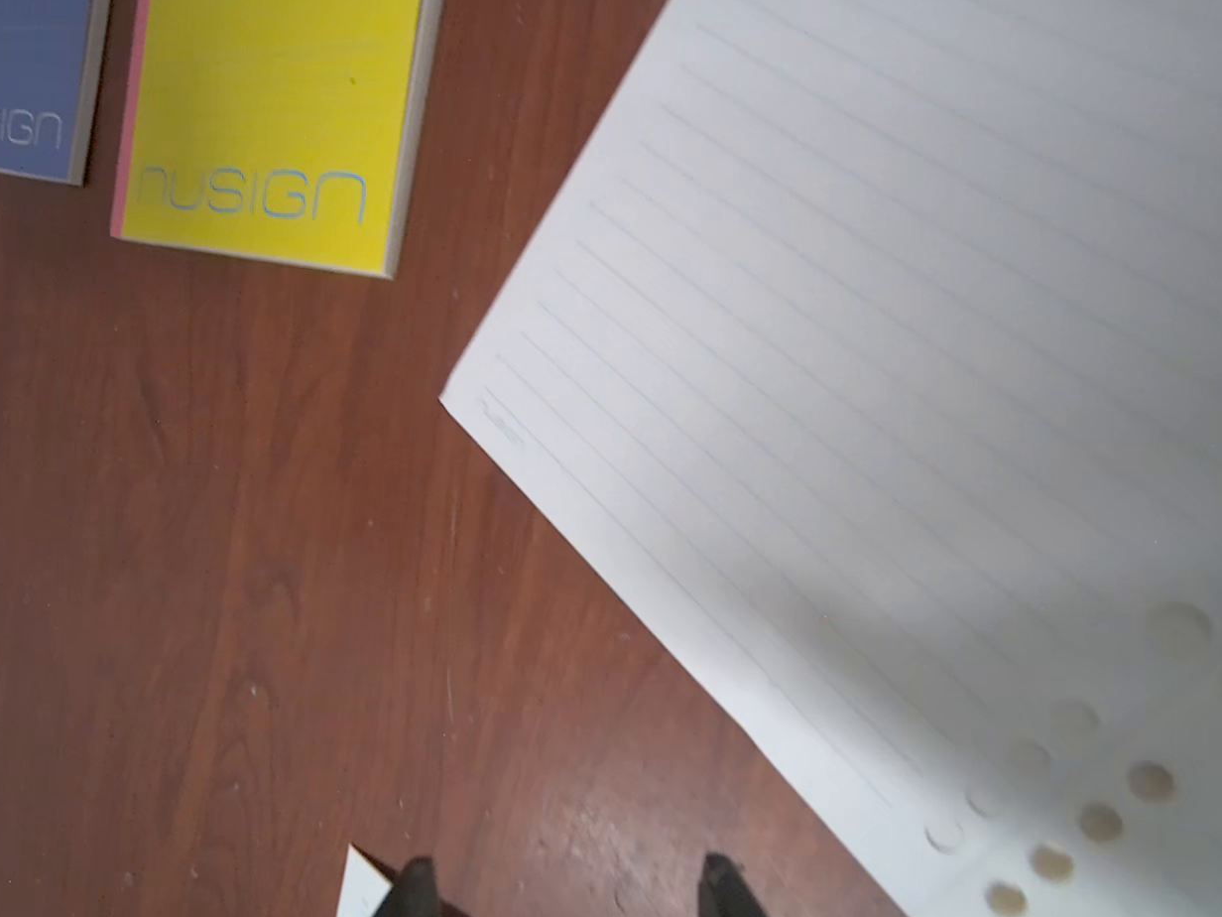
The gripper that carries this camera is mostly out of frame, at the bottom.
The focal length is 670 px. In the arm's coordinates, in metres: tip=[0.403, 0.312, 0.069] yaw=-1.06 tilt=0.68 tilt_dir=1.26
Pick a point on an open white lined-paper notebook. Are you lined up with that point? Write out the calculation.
Open white lined-paper notebook: pixel (996, 297)
Spot straight below the gripper: (708, 788)
Offset right in the picture ≈ 0.052 m
Offset up in the picture ≈ 0.088 m
Picture right, in the arm's axes = (cos(yaw), sin(yaw)) = (cos(-1.06), sin(-1.06)) = (0.489, -0.872)
Picture up, in the arm's axes = (-sin(yaw), cos(yaw)) = (0.872, 0.489)
Move = offset right × picture right + offset up × picture up = 0.052 × (0.489, -0.872) + 0.088 × (0.872, 0.489) = (0.102, -0.002) m
Target = tip + move = (0.403, 0.312) + (0.102, -0.002) = (0.505, 0.310) m
Length of the move = √(0.102² + (-0.002)²) = 0.102 m
Lined up (within 0.02 m)? 0.102 ≥ 0.02, so no
